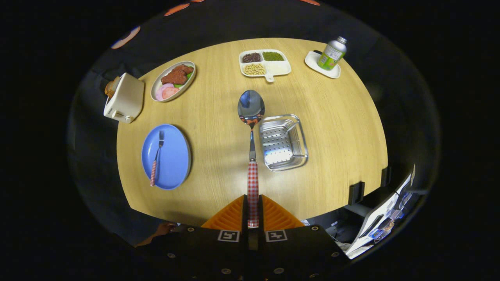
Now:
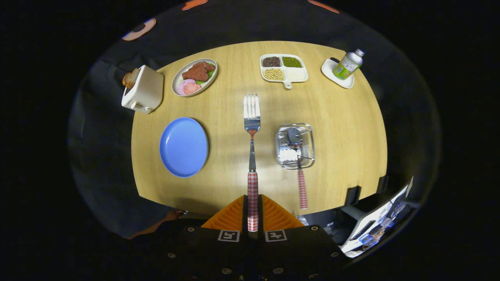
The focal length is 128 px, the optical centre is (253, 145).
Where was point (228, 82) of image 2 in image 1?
[206, 82]
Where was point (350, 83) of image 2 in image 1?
[337, 73]
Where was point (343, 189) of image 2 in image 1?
[344, 187]
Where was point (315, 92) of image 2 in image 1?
[300, 84]
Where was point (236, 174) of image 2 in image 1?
[221, 181]
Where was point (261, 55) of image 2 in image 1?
[240, 52]
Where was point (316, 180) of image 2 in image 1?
[313, 180]
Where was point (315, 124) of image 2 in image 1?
[304, 117]
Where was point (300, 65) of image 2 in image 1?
[282, 59]
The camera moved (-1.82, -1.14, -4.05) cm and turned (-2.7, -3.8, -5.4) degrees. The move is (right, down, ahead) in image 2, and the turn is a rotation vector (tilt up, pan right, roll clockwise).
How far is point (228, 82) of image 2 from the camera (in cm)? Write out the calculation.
In image 1: (206, 82)
Lens distortion: too large to triangulate
Estimated depth ≈ 37.5 cm
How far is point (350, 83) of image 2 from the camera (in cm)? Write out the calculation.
In image 1: (337, 73)
Lens distortion: too large to triangulate
Estimated depth ≈ 30.7 cm
